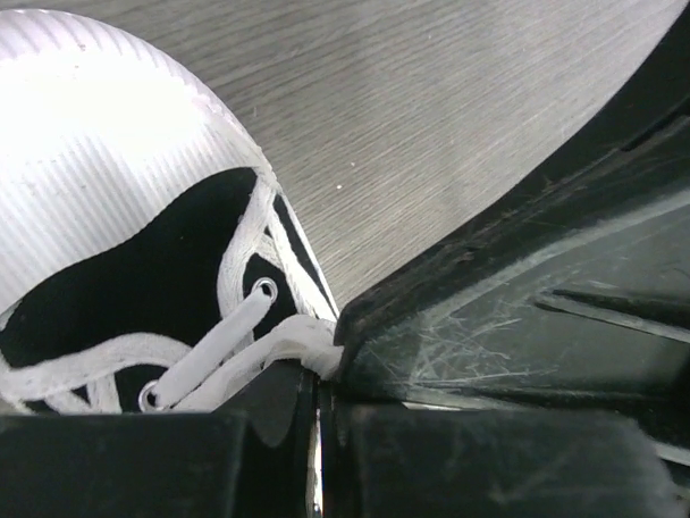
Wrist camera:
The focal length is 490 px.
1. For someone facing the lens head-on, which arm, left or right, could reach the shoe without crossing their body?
right
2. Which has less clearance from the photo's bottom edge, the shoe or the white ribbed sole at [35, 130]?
the shoe
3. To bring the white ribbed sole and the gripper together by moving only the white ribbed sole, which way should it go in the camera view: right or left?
right
